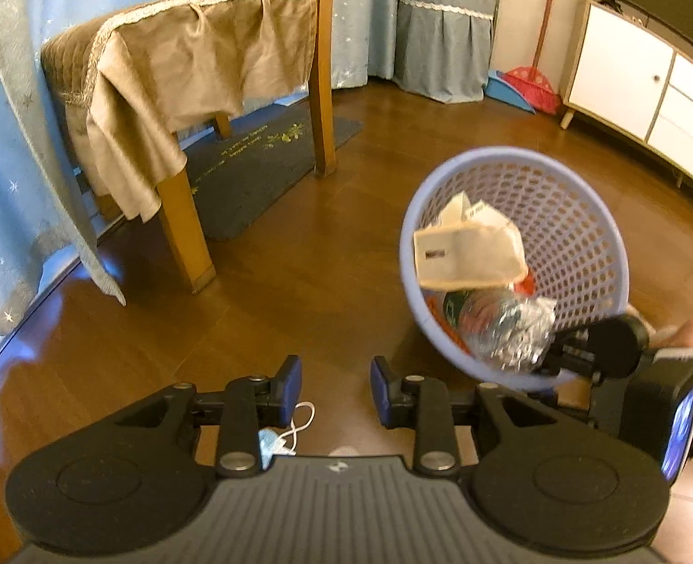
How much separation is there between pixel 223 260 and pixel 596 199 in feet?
1.869

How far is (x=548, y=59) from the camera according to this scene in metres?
1.090

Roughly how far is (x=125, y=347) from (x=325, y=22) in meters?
0.651

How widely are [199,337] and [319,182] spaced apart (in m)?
0.432

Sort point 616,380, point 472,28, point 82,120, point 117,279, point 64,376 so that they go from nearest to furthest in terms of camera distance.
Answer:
point 616,380, point 82,120, point 64,376, point 117,279, point 472,28

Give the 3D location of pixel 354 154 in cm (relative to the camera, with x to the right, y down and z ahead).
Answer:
(2.1, -32.0, 82.0)

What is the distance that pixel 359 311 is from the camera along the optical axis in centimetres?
51.5

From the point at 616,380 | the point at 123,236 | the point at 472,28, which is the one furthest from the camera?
the point at 472,28

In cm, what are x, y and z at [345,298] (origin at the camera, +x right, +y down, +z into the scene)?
(-0.2, 2.6, 53.0)

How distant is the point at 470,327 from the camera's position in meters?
0.278

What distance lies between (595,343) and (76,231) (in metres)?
0.558

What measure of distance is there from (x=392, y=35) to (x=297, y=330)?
1197 mm

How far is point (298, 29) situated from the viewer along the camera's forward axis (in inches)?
15.80

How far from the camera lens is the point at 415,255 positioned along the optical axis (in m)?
0.300

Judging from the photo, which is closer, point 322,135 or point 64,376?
point 64,376

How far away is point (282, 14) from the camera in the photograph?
0.364m

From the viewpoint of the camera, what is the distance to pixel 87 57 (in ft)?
0.669

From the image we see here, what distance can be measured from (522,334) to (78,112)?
0.565 m

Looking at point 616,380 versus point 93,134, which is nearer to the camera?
point 616,380

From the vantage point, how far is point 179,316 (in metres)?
0.500

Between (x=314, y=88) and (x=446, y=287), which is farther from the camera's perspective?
(x=314, y=88)

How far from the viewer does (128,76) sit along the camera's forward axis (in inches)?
8.34

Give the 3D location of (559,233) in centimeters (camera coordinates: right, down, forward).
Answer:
(25.0, -5.6, 33.9)
